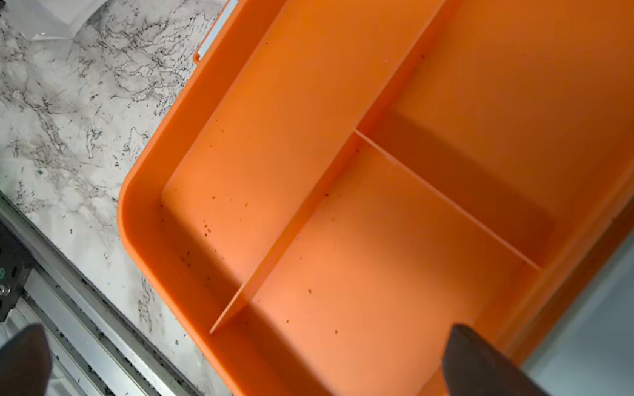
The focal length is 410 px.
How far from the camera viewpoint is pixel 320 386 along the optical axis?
0.192m

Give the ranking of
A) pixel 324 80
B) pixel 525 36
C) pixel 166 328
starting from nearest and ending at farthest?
pixel 525 36, pixel 324 80, pixel 166 328

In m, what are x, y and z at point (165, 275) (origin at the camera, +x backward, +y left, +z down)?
(-0.197, 0.075, 0.034)

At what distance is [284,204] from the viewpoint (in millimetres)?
200

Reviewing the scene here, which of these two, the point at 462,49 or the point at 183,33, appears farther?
the point at 183,33

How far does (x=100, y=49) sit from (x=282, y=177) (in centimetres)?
30.4

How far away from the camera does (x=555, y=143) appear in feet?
0.553

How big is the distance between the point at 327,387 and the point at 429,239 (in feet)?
0.240

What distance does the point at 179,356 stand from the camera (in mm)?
335

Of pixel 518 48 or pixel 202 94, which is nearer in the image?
pixel 518 48

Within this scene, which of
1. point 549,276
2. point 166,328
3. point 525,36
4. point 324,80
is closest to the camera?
point 549,276

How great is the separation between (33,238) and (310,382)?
35.1 centimetres

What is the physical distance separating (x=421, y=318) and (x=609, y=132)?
0.306ft

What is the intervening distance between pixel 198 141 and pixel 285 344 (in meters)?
0.103

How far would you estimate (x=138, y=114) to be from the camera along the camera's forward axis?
358 mm

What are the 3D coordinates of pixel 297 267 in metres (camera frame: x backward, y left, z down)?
(-0.197, 0.011, 0.029)

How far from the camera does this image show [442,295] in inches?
7.05

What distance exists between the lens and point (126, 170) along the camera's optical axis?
1.178 ft

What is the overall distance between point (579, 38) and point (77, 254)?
0.402 metres

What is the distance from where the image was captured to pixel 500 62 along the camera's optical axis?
0.174 metres

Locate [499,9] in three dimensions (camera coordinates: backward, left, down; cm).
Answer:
(-17.3, -7.4, -7.4)

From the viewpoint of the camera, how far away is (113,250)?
1.176 feet

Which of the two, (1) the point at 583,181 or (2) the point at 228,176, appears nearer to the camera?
(1) the point at 583,181
